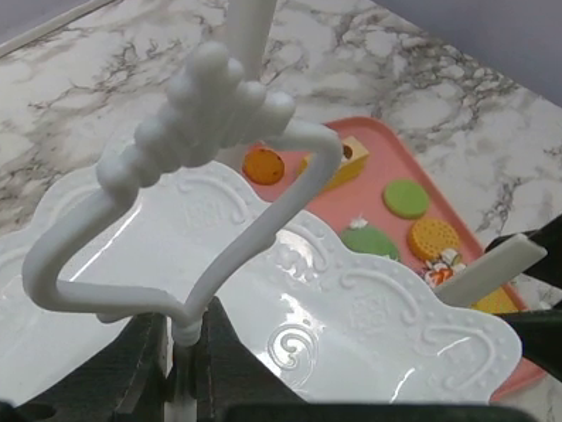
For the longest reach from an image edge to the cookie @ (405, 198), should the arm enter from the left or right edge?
left
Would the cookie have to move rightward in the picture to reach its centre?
no
